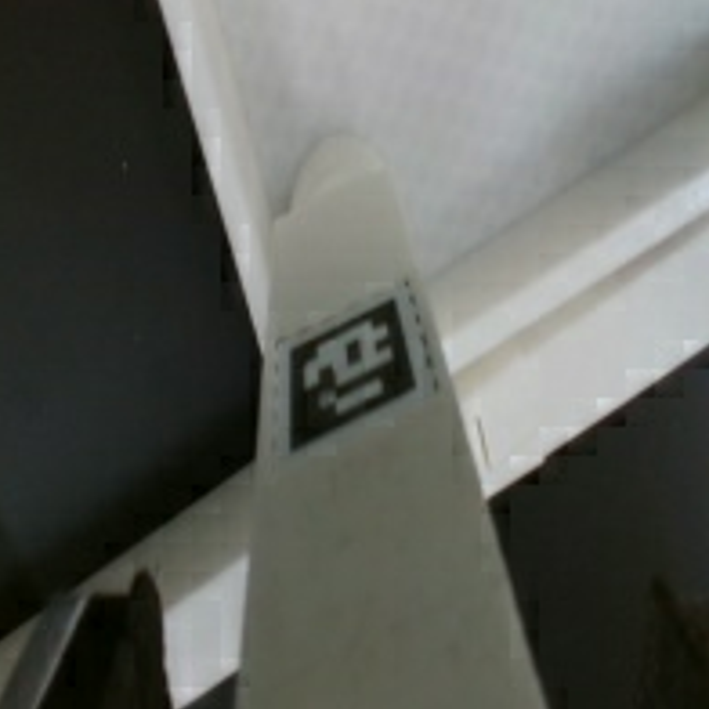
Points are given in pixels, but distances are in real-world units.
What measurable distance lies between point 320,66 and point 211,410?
7.2 cm

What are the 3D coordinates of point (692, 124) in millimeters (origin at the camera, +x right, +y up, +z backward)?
(99, 38, -164)

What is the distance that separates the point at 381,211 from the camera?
132 mm

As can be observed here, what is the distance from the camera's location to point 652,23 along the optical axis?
0.531 ft

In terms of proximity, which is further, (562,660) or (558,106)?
(562,660)

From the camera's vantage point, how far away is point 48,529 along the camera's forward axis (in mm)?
195

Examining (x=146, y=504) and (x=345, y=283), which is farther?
(x=146, y=504)

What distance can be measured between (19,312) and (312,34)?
100mm

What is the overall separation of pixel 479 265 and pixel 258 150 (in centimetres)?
6.8

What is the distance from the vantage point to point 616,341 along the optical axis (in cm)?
15.6

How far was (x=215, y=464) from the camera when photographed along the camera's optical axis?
192mm

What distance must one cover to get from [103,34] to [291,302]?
0.079 meters

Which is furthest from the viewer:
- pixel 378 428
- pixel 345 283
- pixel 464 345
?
pixel 464 345

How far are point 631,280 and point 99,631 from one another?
0.446ft

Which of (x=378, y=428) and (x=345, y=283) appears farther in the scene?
(x=345, y=283)

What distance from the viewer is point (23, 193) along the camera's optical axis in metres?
0.167

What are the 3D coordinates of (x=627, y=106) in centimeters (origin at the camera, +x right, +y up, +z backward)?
(8.1, 4.1, -16.7)

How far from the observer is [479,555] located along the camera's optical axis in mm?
69

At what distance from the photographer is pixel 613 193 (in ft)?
0.529

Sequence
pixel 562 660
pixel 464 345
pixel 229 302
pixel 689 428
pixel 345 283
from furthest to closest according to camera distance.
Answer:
pixel 562 660
pixel 689 428
pixel 229 302
pixel 464 345
pixel 345 283

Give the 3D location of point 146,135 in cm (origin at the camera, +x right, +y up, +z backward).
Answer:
(-5.9, 3.5, -16.4)

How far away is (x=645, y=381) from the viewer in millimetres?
159

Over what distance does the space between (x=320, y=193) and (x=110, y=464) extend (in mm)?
92
